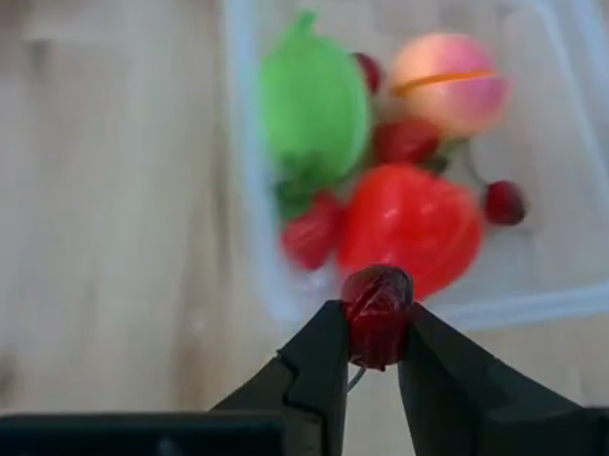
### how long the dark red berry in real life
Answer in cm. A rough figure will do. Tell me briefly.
The estimated length of the dark red berry is 2 cm.

